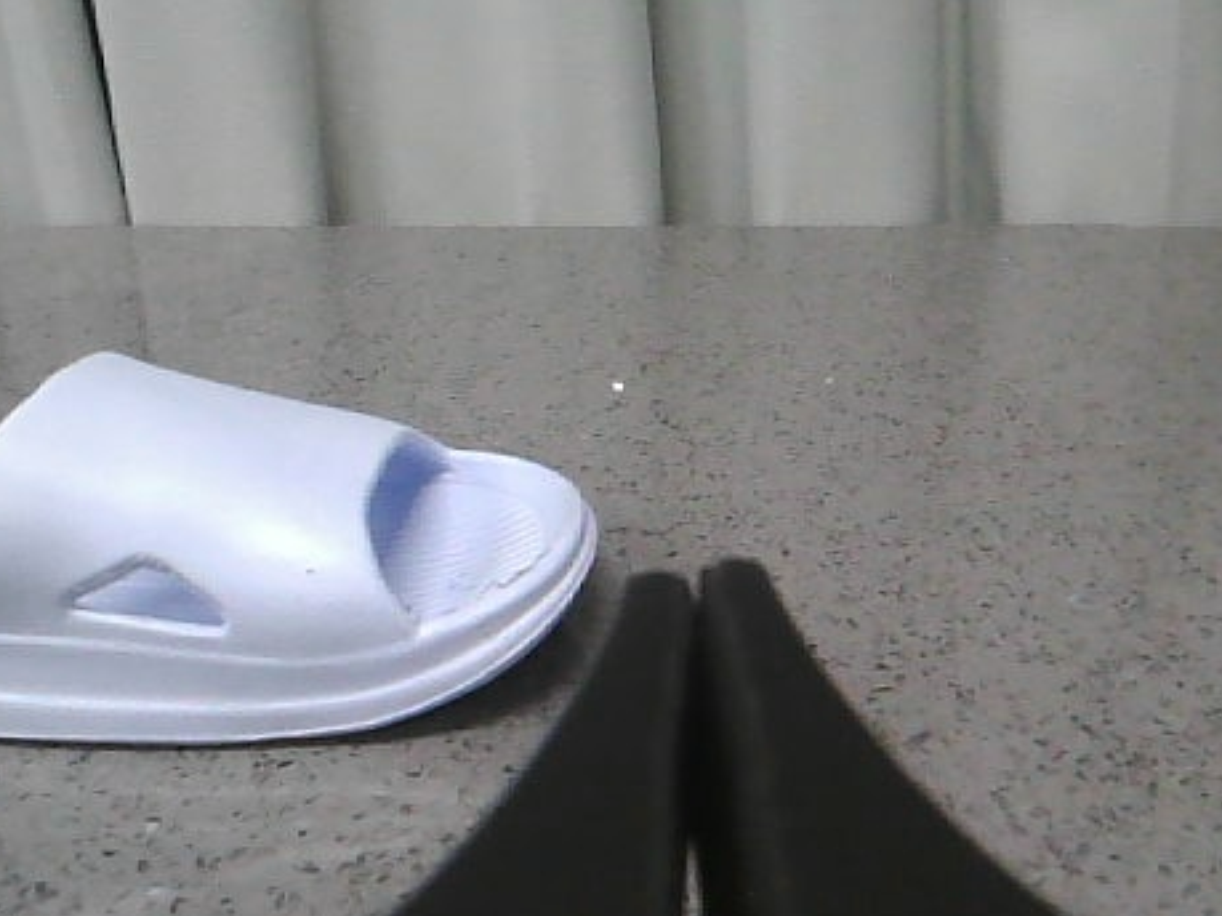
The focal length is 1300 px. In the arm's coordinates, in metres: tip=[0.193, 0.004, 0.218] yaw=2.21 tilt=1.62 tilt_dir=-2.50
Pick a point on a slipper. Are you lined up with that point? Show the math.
Slipper: at (187, 579)
Where the gripper would land, going straight down: below the image
Gap right in the image ~ -0.105 m
Gap up in the image ~ 0.133 m
Image right, in the arm's axes = (cos(yaw), sin(yaw)) = (cos(2.21), sin(2.21)) = (-0.597, 0.803)
Image up, in the arm's axes = (-sin(yaw), cos(yaw)) = (-0.803, -0.597)
Move = gap right * image right + gap up * image up = -0.105 * (-0.597, 0.803) + 0.133 * (-0.803, -0.597) = (-0.044, -0.164) m
Target = tip + move = (0.193, 0.004) + (-0.044, -0.164) = (0.149, -0.160) m
Length of the move = sqrt((-0.044)**2 + (-0.164)**2) = 0.170 m
Lined up (within 0.02 m)? 0.170 >= 0.02, so no
